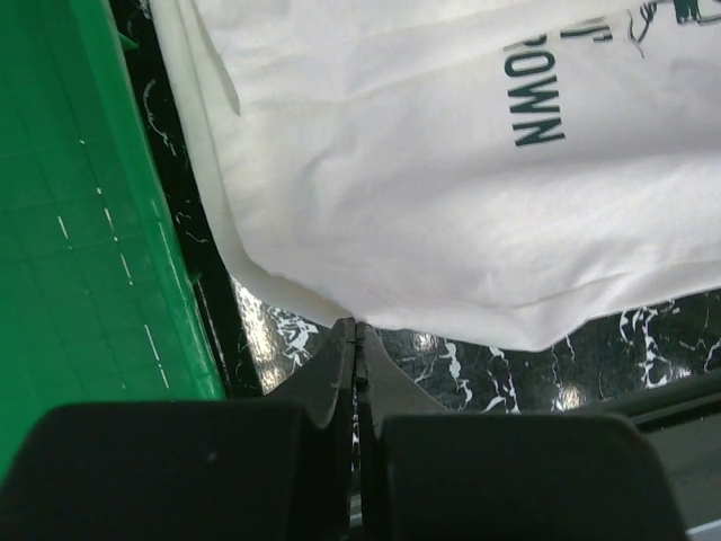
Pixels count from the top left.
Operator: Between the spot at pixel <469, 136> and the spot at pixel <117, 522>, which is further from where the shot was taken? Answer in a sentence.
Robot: In terms of distance to the camera, between the spot at pixel <117, 522> and the spot at pixel <469, 136> the larger belongs to the spot at pixel <469, 136>.
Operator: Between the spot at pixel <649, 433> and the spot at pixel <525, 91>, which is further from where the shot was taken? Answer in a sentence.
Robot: In terms of distance to the camera, between the spot at pixel <525, 91> and the spot at pixel <649, 433> the larger belongs to the spot at pixel <649, 433>.
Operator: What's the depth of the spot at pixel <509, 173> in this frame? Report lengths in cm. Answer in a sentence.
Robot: Looking through the camera, the spot at pixel <509, 173> is about 26 centimeters away.
